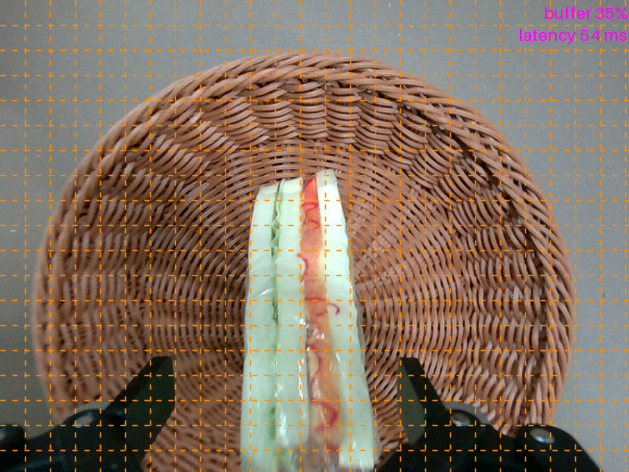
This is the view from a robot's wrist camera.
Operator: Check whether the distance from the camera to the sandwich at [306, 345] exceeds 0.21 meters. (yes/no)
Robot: No
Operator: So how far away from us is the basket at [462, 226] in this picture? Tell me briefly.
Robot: Approximately 0.238 meters.
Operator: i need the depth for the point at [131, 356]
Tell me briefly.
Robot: The depth is 0.245 meters.
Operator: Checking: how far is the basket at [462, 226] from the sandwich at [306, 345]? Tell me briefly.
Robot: They're about 0.136 meters apart.
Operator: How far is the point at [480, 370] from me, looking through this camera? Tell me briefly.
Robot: The point at [480, 370] sits about 0.243 meters away.
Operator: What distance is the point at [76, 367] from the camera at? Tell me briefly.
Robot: That's 0.218 meters.
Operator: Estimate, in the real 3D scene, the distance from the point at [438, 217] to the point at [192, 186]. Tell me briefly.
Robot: Around 0.156 meters.
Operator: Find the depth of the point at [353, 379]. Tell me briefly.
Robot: Close to 0.150 meters.
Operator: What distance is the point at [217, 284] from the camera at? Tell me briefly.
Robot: 0.247 meters from the camera.
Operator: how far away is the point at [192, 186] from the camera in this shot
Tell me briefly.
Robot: I'd say 0.238 meters.
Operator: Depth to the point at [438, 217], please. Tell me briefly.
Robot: 0.241 meters.
